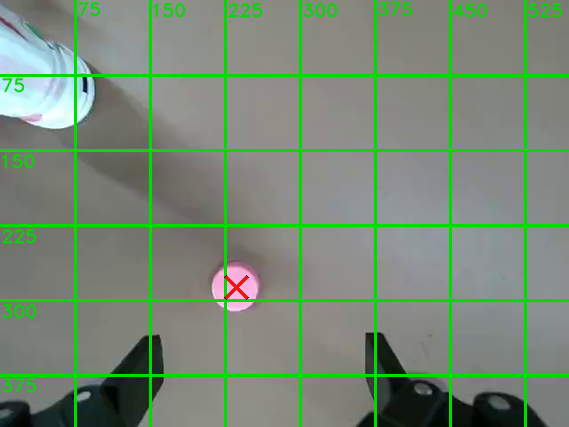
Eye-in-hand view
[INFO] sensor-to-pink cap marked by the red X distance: 29.0 centimeters.
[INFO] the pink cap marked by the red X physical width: 4.0 centimeters.
